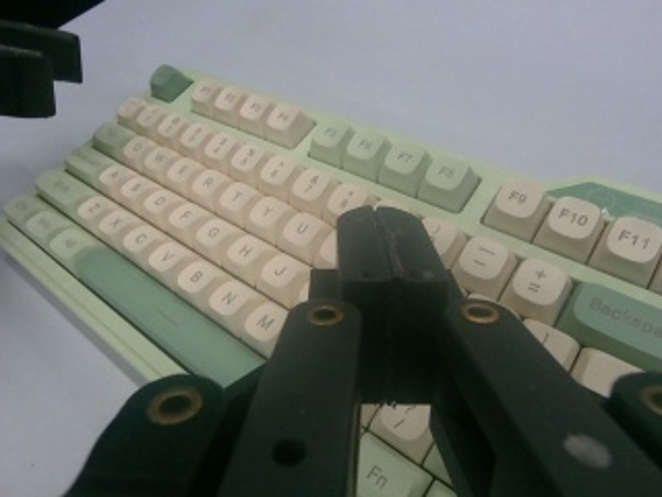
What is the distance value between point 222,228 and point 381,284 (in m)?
0.120

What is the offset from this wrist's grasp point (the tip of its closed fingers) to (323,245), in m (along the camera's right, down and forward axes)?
(-0.014, -0.008, 0.056)

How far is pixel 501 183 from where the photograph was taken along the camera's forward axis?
0.171 m

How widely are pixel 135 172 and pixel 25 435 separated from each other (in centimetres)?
12.2

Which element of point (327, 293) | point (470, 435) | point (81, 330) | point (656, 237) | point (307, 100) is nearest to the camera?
point (470, 435)

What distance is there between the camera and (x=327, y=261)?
0.538ft

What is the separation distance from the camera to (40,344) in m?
0.205

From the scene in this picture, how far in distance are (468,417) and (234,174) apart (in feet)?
0.531

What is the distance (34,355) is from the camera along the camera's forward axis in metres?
0.202

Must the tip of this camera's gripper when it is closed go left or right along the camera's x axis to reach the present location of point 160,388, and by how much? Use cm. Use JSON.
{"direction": "left", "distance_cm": 3.4}

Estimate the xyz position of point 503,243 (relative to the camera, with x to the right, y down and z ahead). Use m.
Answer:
(0.060, -0.002, 0.156)

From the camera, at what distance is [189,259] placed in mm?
181

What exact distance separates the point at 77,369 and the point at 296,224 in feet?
0.373

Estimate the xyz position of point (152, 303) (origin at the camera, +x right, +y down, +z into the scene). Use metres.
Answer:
(-0.068, 0.021, 0.173)

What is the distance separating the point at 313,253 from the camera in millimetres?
171

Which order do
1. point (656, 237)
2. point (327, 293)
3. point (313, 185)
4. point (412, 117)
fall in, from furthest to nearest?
1. point (412, 117)
2. point (313, 185)
3. point (656, 237)
4. point (327, 293)

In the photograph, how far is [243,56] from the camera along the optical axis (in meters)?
0.329

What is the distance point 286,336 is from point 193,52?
339 mm

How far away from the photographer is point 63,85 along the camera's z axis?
13.86 inches

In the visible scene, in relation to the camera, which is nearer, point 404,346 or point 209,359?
point 404,346

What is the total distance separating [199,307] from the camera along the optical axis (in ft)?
0.554

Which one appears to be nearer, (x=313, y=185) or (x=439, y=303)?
(x=439, y=303)

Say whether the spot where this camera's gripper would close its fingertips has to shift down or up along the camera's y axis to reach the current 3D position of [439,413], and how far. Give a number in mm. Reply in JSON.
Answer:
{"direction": "down", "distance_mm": 22}

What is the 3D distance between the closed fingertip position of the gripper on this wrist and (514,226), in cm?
6.8

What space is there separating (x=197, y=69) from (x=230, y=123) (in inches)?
5.21

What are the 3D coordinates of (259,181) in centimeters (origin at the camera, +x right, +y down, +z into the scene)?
(-3.1, -2.9, 19.7)

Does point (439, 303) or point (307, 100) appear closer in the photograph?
point (439, 303)
